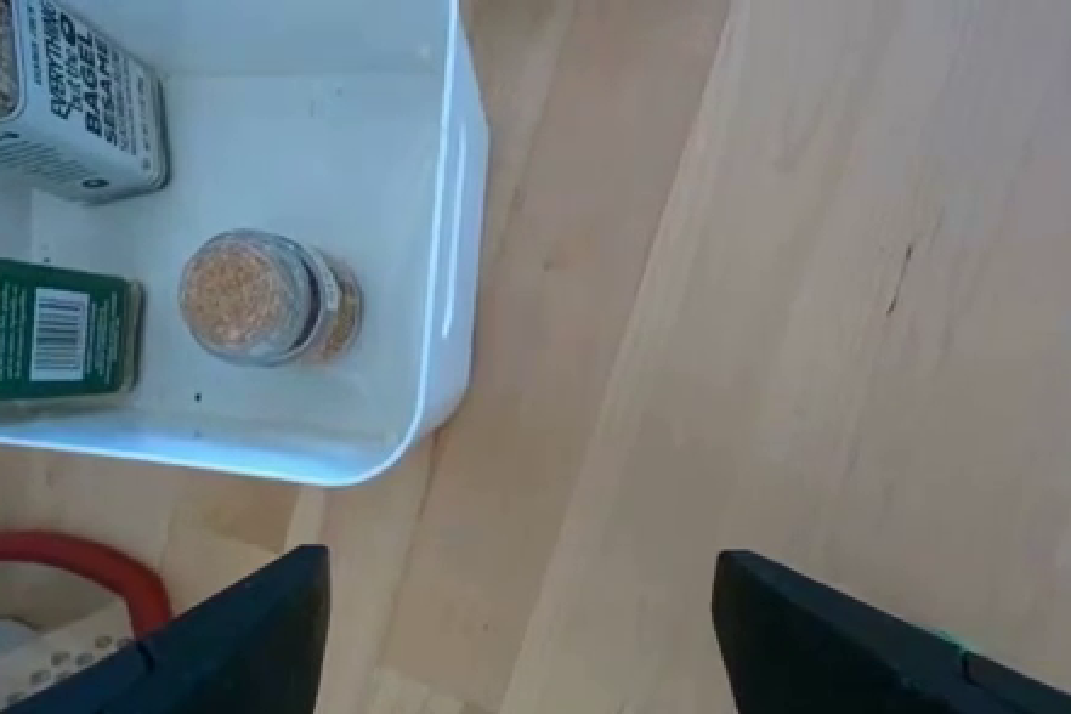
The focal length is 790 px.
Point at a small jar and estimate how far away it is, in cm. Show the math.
Location: (270, 295)
Endpoints: (270, 234), (270, 365)
Apparent size = 365 - 234 = 131 px
Physical size ≈ 3.8 cm
Distance from the camera = focal length * physical size / apparent size = 790 * 3.8 / 131 = 22.9 cm
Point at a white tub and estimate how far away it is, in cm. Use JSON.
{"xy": [329, 129], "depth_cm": 27.4}
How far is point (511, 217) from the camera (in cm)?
26.5
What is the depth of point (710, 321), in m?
0.252
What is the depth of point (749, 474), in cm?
25.2
